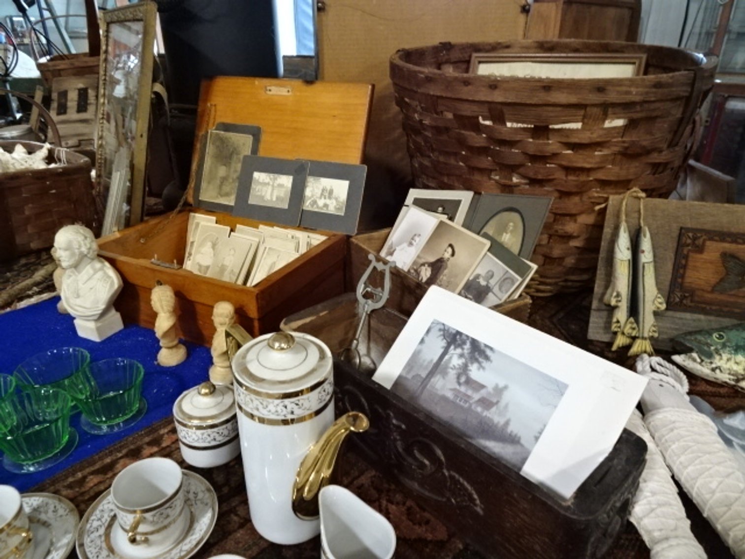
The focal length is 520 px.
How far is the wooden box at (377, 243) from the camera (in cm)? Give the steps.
Edges: (350, 254), (529, 296)
Real span ≈ 31.2 cm
Span in pixels = √((529 - 350)² + (296 - 254)²) = 184 px
Depth = focal length × real span / span in pixels = 520 × 31.2 / 184 = 88.2 cm
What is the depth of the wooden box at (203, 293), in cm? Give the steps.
Edges: (99, 249), (343, 292)
Real span ≈ 44.3 cm
Span in pixels = √((343 - 99)² + (292 - 249)²) = 248 px
Depth = focal length × real span / span in pixels = 520 × 44.3 / 248 = 92.9 cm
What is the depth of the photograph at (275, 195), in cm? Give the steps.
Edges: (237, 185), (304, 195)
Real span ≈ 12.8 cm
Span in pixels = √((304 - 237)² + (195 - 185)²) = 68 px
Depth = focal length × real span / span in pixels = 520 × 12.8 / 68 = 97.9 cm
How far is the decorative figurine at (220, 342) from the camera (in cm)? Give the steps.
Edges: (224, 300), (219, 384)
Real span ≈ 11.9 cm
Span in pixels = √((224 - 219)² + (384 - 300)²) = 84 px
Depth = focal length × real span / span in pixels = 520 × 11.9 / 84 = 73.7 cm
